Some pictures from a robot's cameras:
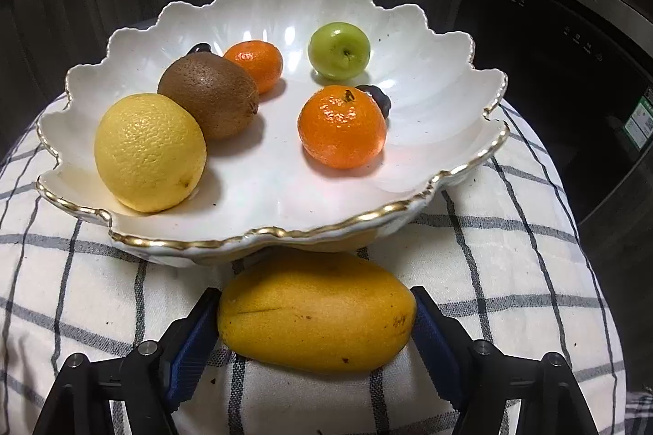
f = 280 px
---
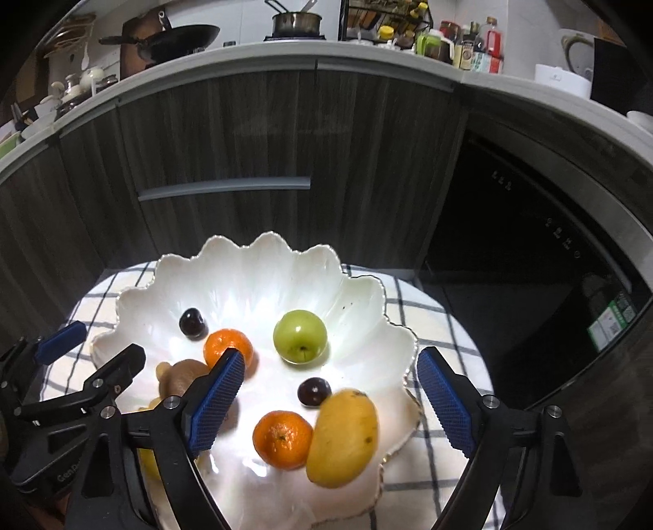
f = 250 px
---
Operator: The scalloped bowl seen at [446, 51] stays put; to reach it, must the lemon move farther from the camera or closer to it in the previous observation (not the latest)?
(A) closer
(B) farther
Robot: B
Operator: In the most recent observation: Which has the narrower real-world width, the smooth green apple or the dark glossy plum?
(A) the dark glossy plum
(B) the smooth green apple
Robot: A
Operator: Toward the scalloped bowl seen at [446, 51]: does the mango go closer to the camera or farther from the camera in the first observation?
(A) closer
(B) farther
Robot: B
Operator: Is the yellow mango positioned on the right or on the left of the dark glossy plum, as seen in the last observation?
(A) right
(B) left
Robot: A
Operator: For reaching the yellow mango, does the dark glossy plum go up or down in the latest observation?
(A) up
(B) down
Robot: B
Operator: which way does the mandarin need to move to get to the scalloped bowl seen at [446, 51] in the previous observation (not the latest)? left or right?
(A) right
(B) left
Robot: A
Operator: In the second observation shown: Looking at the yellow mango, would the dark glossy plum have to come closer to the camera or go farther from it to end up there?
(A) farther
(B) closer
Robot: B
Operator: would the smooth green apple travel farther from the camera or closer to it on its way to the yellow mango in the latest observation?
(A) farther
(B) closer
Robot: B
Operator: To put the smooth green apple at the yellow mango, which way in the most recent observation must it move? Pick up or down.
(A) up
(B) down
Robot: B
